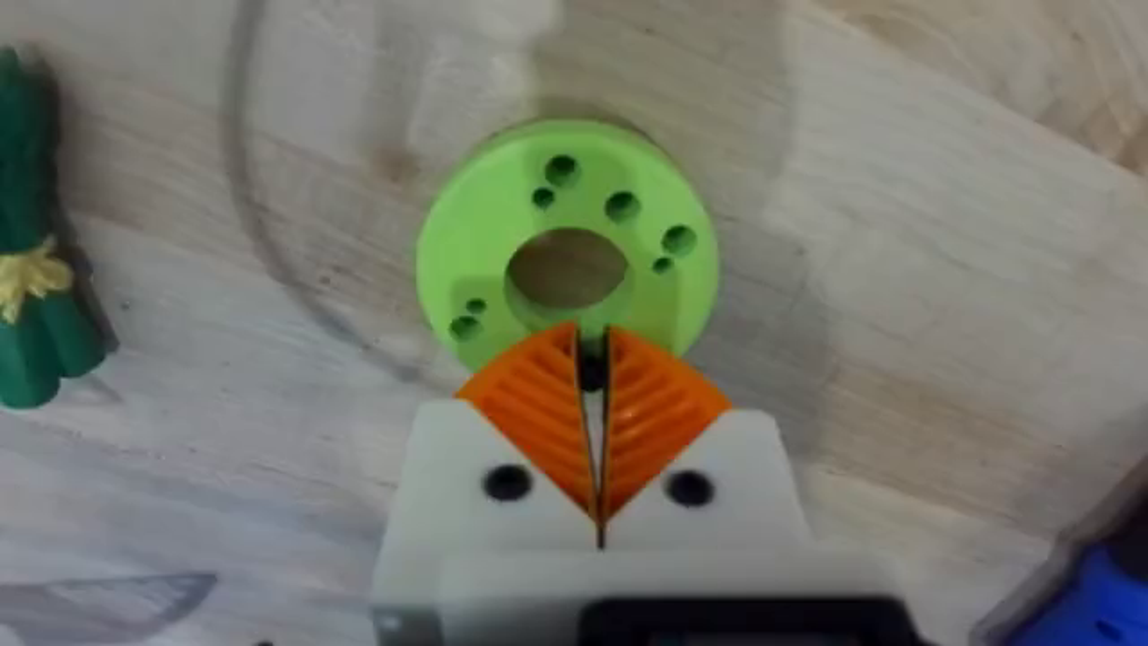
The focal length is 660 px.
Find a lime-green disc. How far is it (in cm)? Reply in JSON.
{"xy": [564, 173], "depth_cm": 18.0}
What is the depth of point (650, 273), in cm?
19.3
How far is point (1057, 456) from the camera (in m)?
0.262
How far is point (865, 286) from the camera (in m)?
0.220
